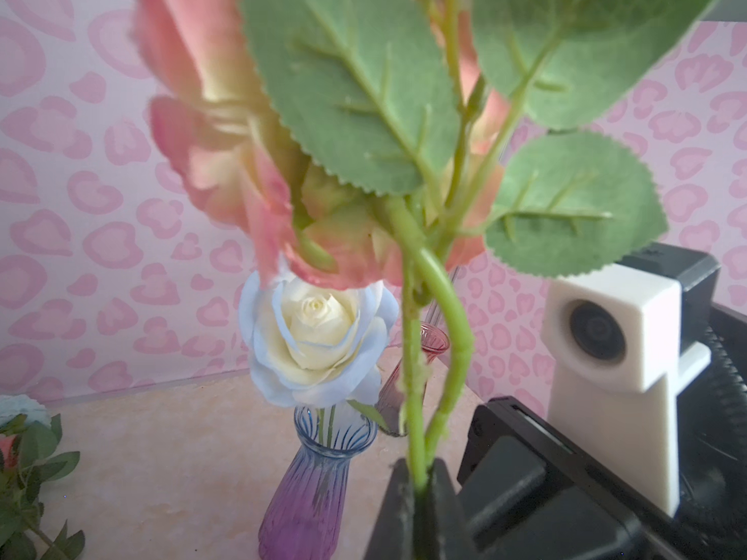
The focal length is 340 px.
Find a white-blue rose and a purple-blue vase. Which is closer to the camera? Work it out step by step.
White-blue rose: at (316, 335), depth: about 16.3 cm
Purple-blue vase: at (303, 517), depth: about 41.7 cm
Depths: 16.3 < 41.7
Closer to the camera: white-blue rose
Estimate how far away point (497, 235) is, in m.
0.070
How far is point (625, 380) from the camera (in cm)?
10.0
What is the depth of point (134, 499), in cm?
45.8
